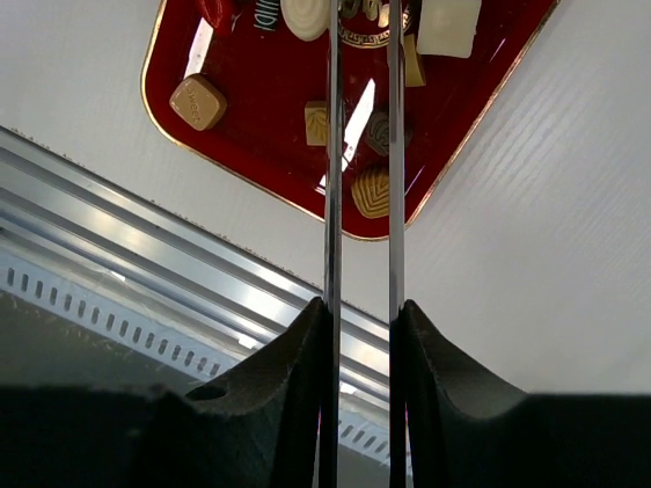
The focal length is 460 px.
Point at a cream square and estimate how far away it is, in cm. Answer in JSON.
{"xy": [448, 20], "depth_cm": 21.5}
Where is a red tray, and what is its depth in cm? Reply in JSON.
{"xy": [269, 73], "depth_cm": 25.0}
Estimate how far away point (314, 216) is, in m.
0.271
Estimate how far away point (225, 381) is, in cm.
7.9
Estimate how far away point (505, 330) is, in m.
0.320
